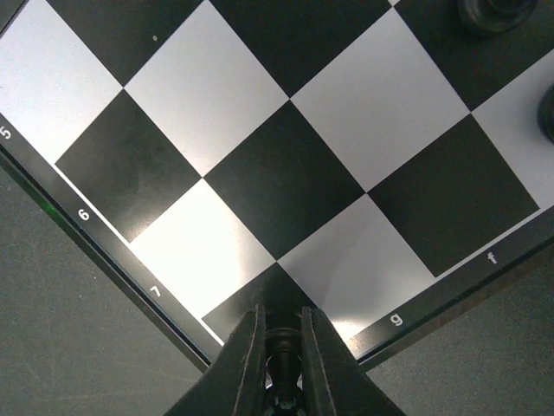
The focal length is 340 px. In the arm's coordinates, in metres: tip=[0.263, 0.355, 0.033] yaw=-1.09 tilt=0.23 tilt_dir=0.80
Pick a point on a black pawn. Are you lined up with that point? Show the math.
Black pawn: pixel (489, 17)
Where the gripper would land: (283, 322)
Offset right in the image: about 0.047 m
Offset up in the image: about 0.078 m
Image right, in the arm's axes = (cos(yaw), sin(yaw)) = (cos(-1.09), sin(-1.09)) = (0.462, -0.887)
Image up, in the arm's axes = (-sin(yaw), cos(yaw)) = (0.887, 0.462)
Move = offset right * image right + offset up * image up = 0.047 * (0.462, -0.887) + 0.078 * (0.887, 0.462) = (0.091, -0.006) m
Goal = tip + move = (0.263, 0.355) + (0.091, -0.006) = (0.354, 0.349) m
Length of the move = sqrt(0.091^2 + (-0.006)^2) = 0.091 m
Lined up (within 0.02 m)? 0.091 >= 0.02, so no
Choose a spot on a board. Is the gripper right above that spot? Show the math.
Board: pixel (343, 158)
Where the gripper would land: (283, 322)
Offset right in the image: about 0.015 m
Offset up in the image: about 0.046 m
Image right, in the arm's axes = (cos(yaw), sin(yaw)) = (cos(-1.09), sin(-1.09)) = (0.462, -0.887)
Image up, in the arm's axes = (-sin(yaw), cos(yaw)) = (0.887, 0.462)
Move = offset right * image right + offset up * image up = 0.015 * (0.462, -0.887) + 0.046 * (0.887, 0.462) = (0.048, 0.008) m
Goal = tip + move = (0.263, 0.355) + (0.048, 0.008) = (0.311, 0.363) m
Length of the move = sqrt(0.048^2 + 0.008^2) = 0.049 m
Lined up (within 0.02 m)? 0.049 >= 0.02, so no
